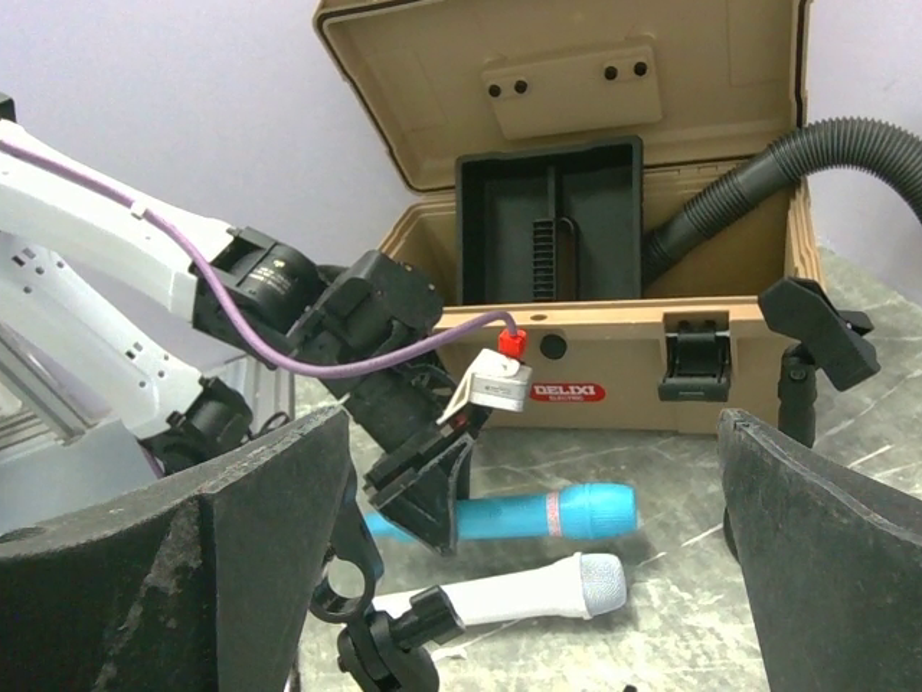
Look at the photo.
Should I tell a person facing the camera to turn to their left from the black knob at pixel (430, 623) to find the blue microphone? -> yes
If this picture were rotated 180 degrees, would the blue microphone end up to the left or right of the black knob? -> left
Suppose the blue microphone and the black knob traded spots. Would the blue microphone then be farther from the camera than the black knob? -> no
